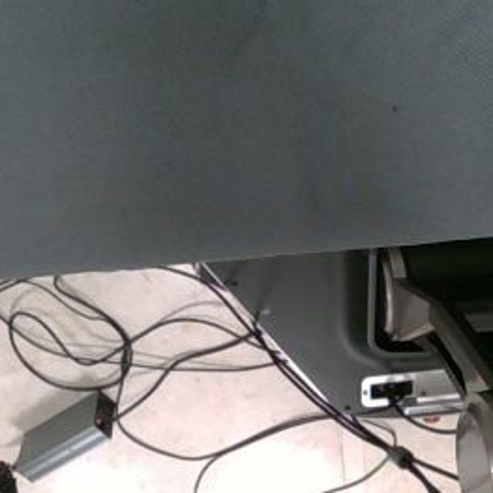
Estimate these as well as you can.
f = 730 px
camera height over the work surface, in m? 0.186
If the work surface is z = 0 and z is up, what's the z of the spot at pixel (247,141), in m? 0.000
